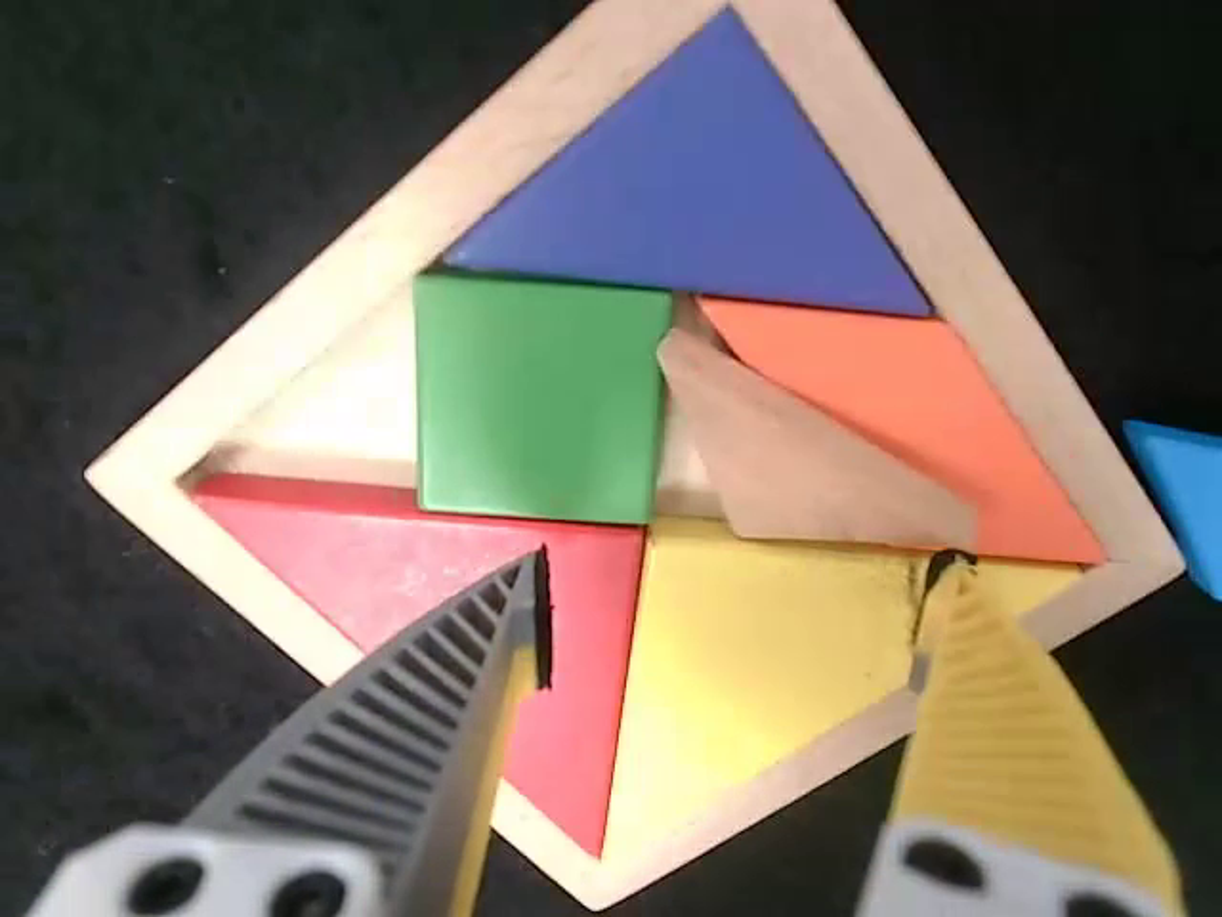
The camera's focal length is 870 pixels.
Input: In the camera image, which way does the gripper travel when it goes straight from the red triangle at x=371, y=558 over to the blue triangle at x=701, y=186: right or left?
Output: right
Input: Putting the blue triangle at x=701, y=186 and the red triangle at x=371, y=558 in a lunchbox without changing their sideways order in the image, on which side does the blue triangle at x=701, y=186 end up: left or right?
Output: right
